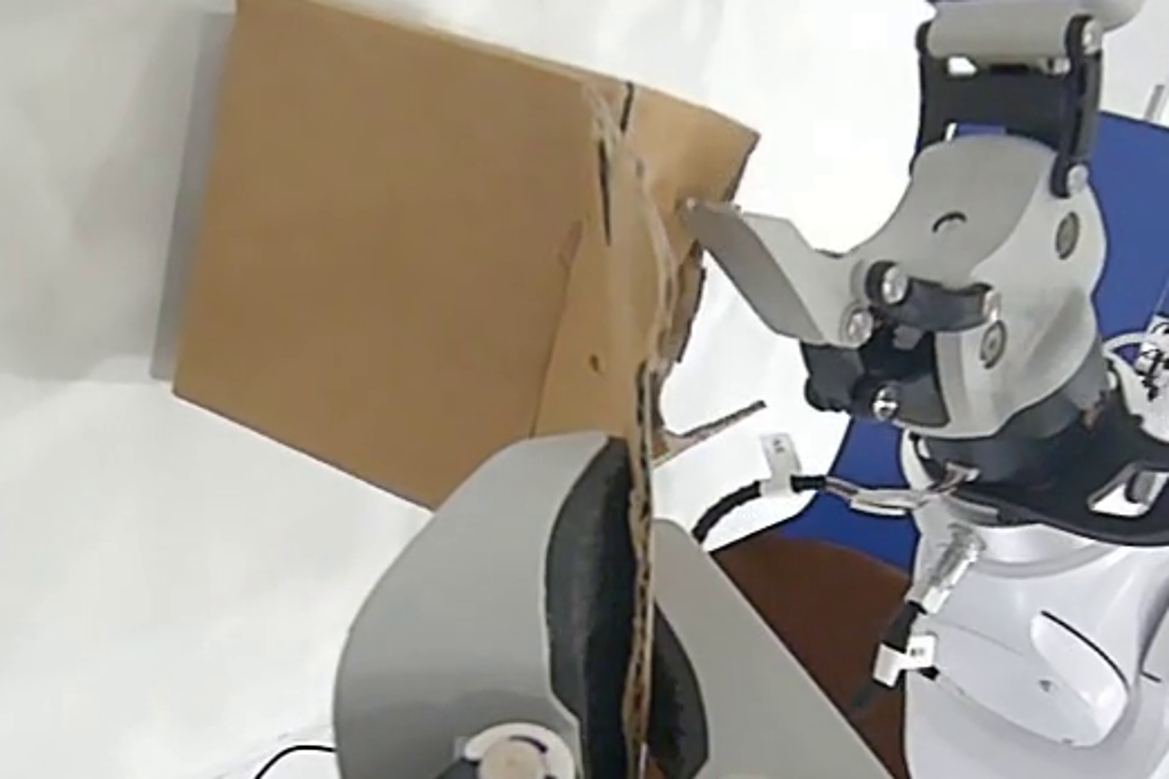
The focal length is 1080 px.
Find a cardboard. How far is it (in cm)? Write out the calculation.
Pixel: (449, 256)
Edge pixels: (380, 485), (501, 47)
Span in pixels = √((501 − 380)² + (485 − 47)²) = 454 px
Physical span ≈ 7.9 cm
Distance = focal length × physical span / span in pixels = 1080 × 7.9 / 454 = 18.8 cm
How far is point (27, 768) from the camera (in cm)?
23.7
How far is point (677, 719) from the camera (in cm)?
10.5
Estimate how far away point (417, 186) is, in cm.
18.5
